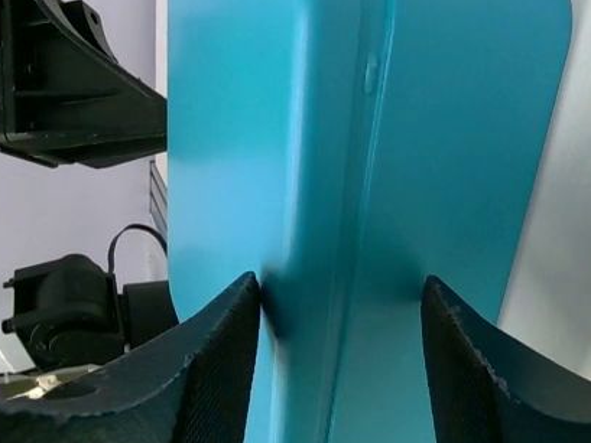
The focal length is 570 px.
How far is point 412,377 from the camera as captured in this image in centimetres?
15.7

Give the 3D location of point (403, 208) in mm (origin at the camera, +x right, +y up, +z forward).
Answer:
(26, 3, 134)

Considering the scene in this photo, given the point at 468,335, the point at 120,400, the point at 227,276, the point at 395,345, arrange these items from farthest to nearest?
the point at 227,276 → the point at 395,345 → the point at 468,335 → the point at 120,400

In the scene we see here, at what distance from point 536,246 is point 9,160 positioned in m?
0.732

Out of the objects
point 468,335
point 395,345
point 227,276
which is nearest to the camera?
point 468,335

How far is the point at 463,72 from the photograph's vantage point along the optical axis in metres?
0.128

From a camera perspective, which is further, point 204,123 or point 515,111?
point 204,123

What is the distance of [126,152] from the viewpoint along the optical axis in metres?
0.329

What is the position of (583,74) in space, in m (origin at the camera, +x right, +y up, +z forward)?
(0.070, 0.036, 0.131)

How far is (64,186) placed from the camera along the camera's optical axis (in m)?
0.777

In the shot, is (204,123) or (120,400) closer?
(120,400)

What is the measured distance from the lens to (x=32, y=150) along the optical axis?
30.7 centimetres

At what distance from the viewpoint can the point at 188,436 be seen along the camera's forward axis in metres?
0.093

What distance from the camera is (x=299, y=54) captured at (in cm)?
12.0

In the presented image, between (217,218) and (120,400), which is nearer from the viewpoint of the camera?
(120,400)

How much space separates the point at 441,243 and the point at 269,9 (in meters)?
0.071

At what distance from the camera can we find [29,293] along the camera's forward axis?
0.484 m

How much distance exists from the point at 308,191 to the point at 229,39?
0.207ft

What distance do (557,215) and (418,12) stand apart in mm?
63

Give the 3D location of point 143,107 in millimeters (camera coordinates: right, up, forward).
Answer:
(-77, 59, 299)

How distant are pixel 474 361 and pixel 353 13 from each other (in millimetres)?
74

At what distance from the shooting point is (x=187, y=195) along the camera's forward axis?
0.234 m

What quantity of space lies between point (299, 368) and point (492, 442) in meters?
0.064
